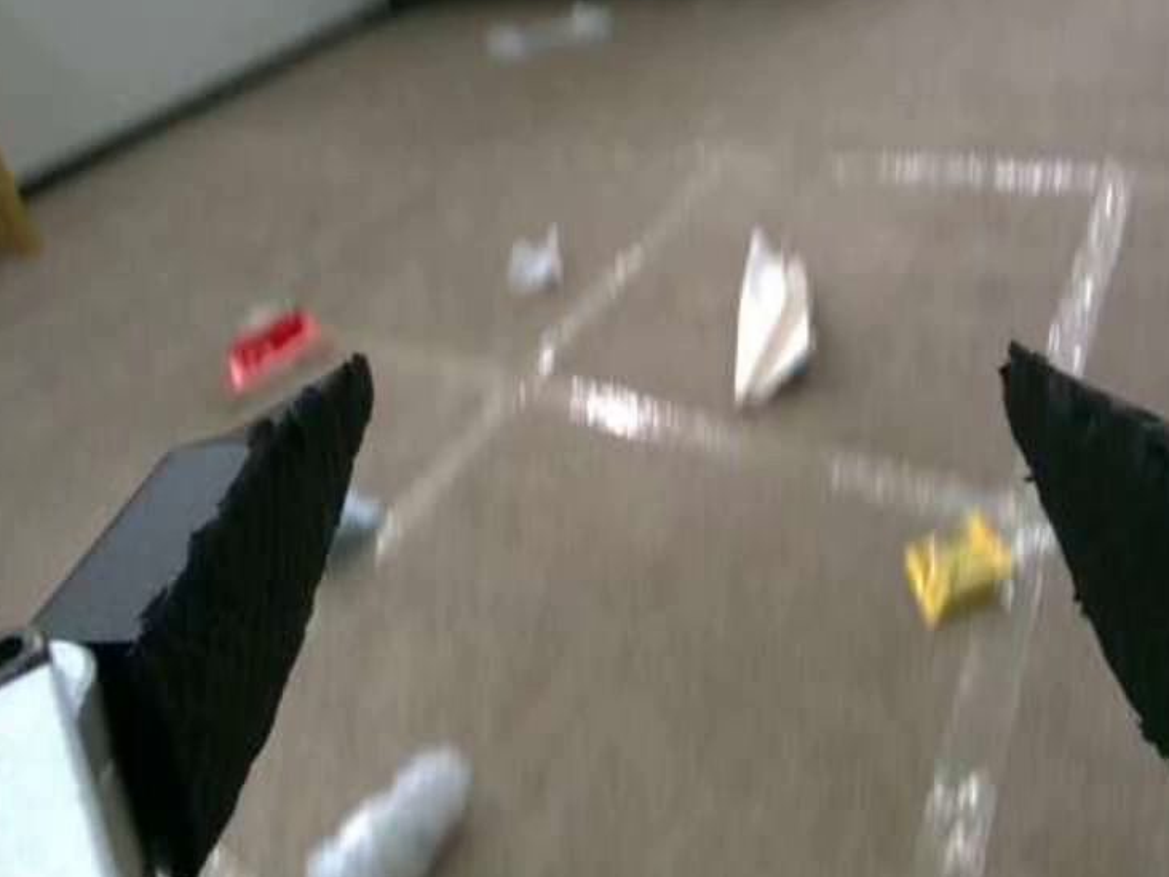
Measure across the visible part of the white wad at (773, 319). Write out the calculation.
Physical size ≈ 9.0 cm
Opposite edges: (738, 317), (809, 321)
Size in pixels = √((809 − 738)² + (321 − 317)²) = 71 px
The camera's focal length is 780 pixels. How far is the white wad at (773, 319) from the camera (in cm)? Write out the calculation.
Depth = focal length × physical size ÷ size in pixels = 780 × 9.0 ÷ 71 = 98.9 cm
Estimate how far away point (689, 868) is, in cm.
55.1
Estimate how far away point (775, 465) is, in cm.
82.7
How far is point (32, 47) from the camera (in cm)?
220.7
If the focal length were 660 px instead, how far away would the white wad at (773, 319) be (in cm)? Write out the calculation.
Depth = focal length × physical size ÷ size in pixels = 660 × 9.0 ÷ 71 = 83.7 cm
